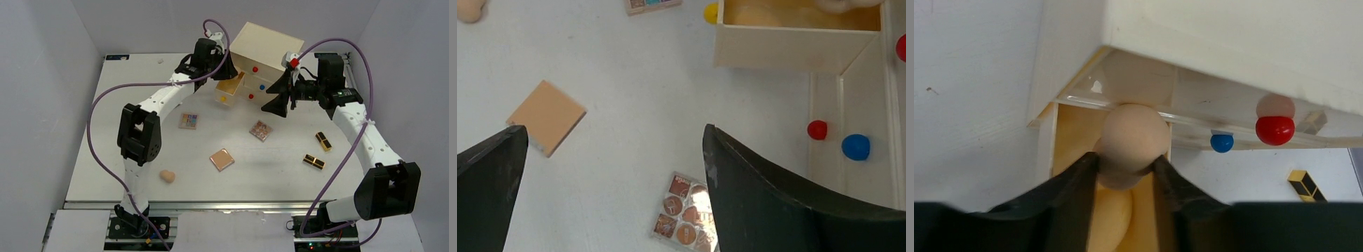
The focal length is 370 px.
- L/R offset from the gripper to the brown-toned palette seen at (x=687, y=204): 6.4cm to the right
- the brown-toned palette seen at (x=687, y=204) offset from fingertips along pointing direction: 6.7cm
